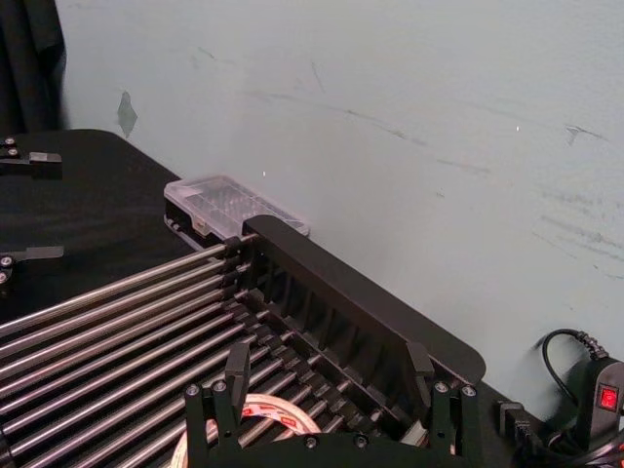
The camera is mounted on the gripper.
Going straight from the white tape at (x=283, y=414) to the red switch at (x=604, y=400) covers 20.8 cm.
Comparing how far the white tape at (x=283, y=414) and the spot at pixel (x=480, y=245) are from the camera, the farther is the spot at pixel (x=480, y=245).
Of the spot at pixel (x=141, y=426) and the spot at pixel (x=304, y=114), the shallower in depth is the spot at pixel (x=141, y=426).
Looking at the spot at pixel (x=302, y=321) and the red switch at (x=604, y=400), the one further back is the spot at pixel (x=302, y=321).
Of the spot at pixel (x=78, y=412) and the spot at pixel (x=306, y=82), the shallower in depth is the spot at pixel (x=78, y=412).
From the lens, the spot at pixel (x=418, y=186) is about 32.8 cm away.
